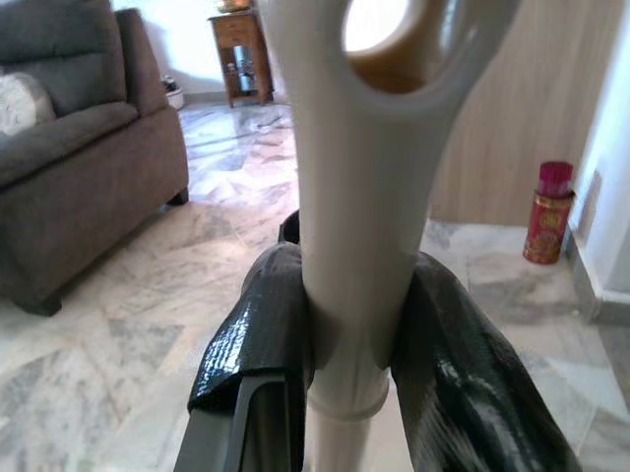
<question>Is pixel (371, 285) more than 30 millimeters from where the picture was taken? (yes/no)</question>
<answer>Yes.</answer>
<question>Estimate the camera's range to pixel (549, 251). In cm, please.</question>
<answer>114.9 centimeters or so.</answer>
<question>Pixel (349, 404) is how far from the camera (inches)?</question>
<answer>About 3.8 inches.</answer>
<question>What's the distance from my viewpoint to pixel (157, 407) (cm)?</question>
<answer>About 93.1 centimeters.</answer>
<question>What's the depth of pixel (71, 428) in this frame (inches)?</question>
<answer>I'd estimate 36.2 inches.</answer>
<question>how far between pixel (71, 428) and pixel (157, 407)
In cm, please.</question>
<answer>19.9 centimeters</answer>
